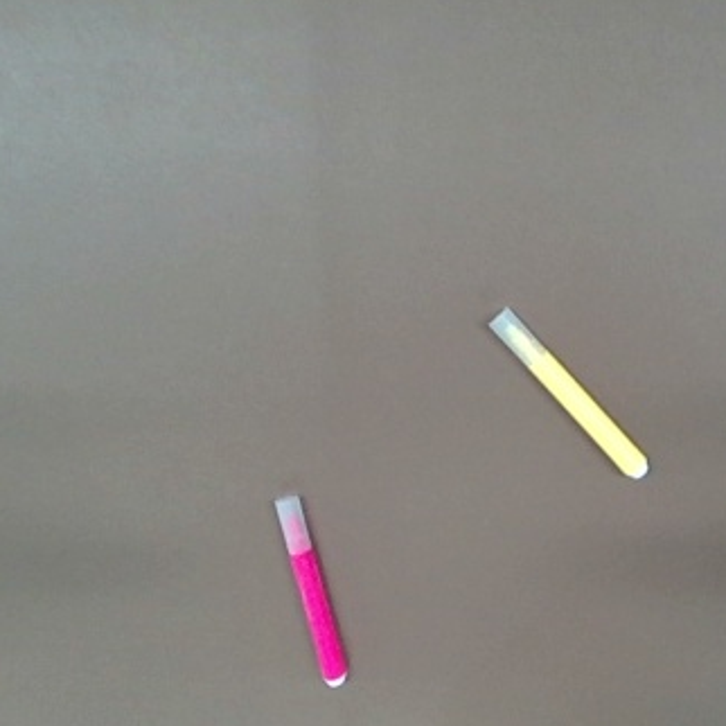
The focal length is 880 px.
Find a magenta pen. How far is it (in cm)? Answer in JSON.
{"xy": [289, 508], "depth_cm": 55.1}
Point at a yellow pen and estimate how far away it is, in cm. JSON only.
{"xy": [508, 328], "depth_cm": 51.6}
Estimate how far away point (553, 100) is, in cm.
48.2
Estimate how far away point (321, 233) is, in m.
0.505
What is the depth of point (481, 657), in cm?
58.5
